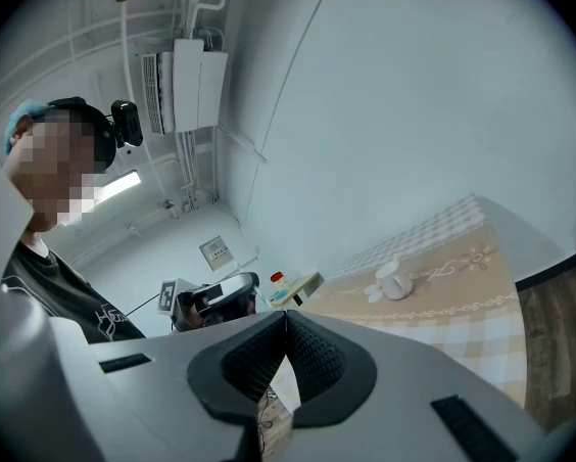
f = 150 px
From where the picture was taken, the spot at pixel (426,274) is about 14.4 in away.
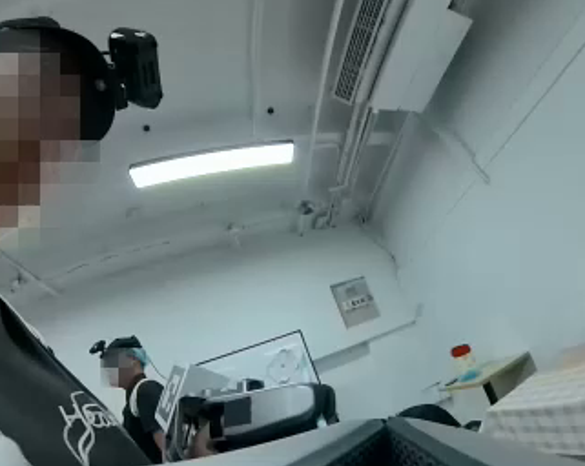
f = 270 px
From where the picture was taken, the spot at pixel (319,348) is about 110.2 in away.
